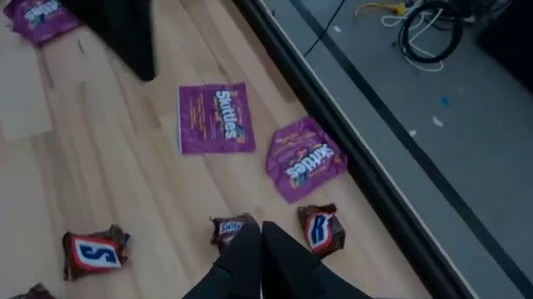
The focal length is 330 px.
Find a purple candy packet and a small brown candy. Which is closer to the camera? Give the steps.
Purple candy packet: pixel (42, 19), depth ~ 35.5 cm
Small brown candy: pixel (323, 230), depth ~ 27.0 cm
Depths: 27.0 < 35.5
Closer: small brown candy
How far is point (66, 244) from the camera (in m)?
0.241
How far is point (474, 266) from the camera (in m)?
1.250
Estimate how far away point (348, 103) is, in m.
1.576
